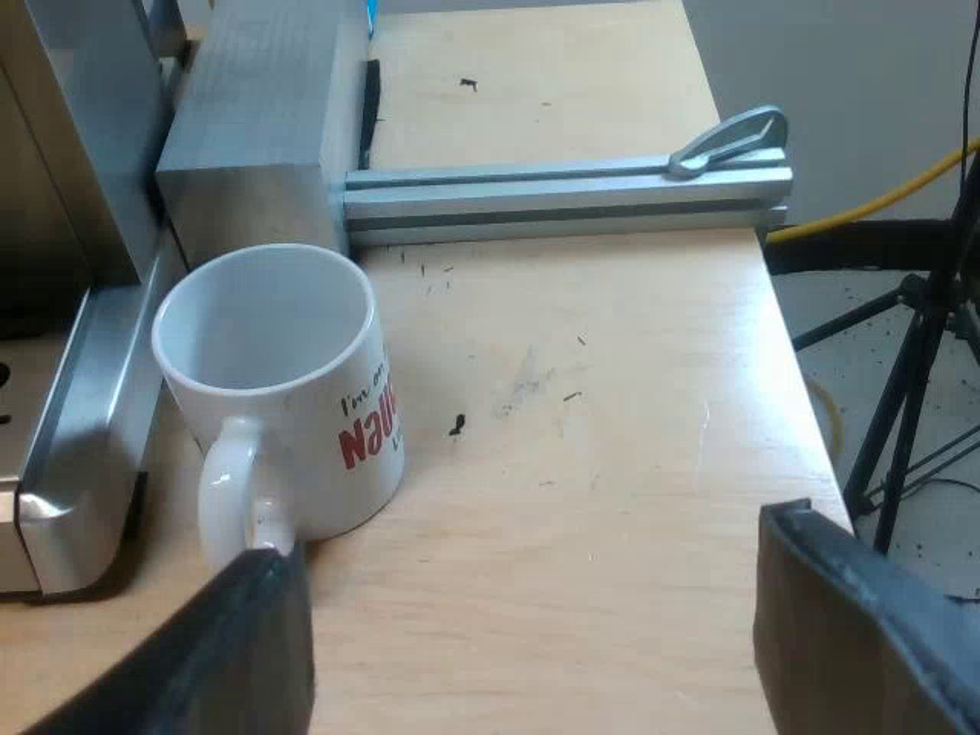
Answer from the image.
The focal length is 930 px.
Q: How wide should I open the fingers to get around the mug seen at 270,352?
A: ~7.7 centimetres
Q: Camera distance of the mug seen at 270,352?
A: ~40.5 centimetres
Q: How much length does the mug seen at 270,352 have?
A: ~12.1 centimetres
